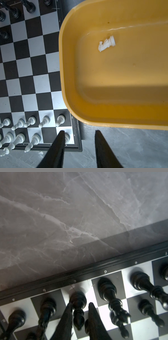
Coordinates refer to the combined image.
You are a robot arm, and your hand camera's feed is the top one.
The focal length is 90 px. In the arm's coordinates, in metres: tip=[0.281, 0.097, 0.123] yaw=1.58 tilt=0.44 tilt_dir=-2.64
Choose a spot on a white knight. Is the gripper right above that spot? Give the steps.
White knight: at (106, 43)
Where the gripper would land: (86, 111)
Offset right in the image ≈ 0.032 m
Offset up in the image ≈ 0.109 m
Image right, in the arm's axes = (cos(yaw), sin(yaw)) = (cos(1.58), sin(1.58)) = (-0.009, 1.000)
Image up, in the arm's axes = (-sin(yaw), cos(yaw)) = (-1.000, -0.009)
Move = offset right * image right + offset up * image up = 0.032 * (-0.009, 1.000) + 0.109 * (-1.000, -0.009) = (-0.109, 0.031) m
New position = tip + move = (0.281, 0.097) + (-0.109, 0.031) = (0.172, 0.128) m
Length of the move = sqrt((-0.109)^2 + 0.031^2) = 0.113 m
Lined up (within 0.02 m)? 0.113 >= 0.02, so no
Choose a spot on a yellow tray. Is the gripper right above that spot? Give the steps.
Yellow tray: at (137, 126)
Where the gripper would land: (86, 111)
Offset right in the image ≈ 0.070 m
Offset up in the image ≈ -0.008 m
Image right, in the arm's axes = (cos(yaw), sin(yaw)) = (cos(1.58), sin(1.58)) = (-0.009, 1.000)
Image up, in the arm's axes = (-sin(yaw), cos(yaw)) = (-1.000, -0.009)
Move = offset right * image right + offset up * image up = 0.070 * (-0.009, 1.000) + (-0.008) * (-1.000, -0.009) = (0.007, 0.070) m
New position = tip + move = (0.281, 0.097) + (0.007, 0.070) = (0.288, 0.167) m
Length of the move = sqrt(0.007^2 + 0.070^2) = 0.070 m
Lined up (within 0.02 m)? 0.070 >= 0.02, so no
